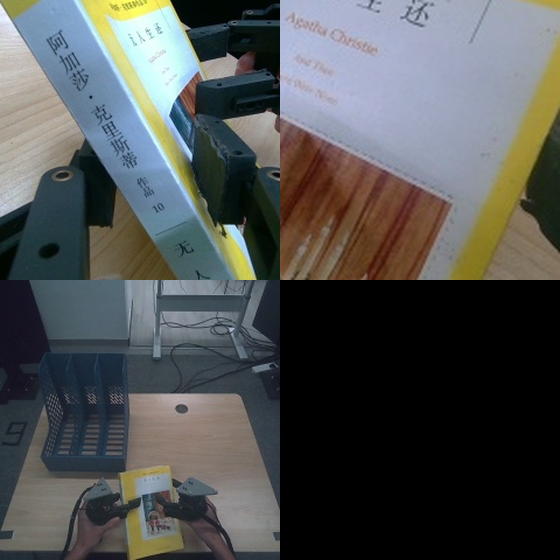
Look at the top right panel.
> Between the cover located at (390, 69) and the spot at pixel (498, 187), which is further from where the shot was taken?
Between the spot at pixel (498, 187) and the cover located at (390, 69), the more distant from the lens is the cover located at (390, 69).
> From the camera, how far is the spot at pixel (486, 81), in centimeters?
In this image, the depth of the spot at pixel (486, 81) is roughly 11.1 centimeters.
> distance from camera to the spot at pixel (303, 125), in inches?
The spot at pixel (303, 125) has a depth from the camera of 4.5 inches.
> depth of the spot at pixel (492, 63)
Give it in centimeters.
The spot at pixel (492, 63) has a depth from the camera of 11.1 centimeters.
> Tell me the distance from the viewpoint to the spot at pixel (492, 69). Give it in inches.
The distance from the camera to the spot at pixel (492, 69) is 4.4 inches.
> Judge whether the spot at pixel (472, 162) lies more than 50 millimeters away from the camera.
yes
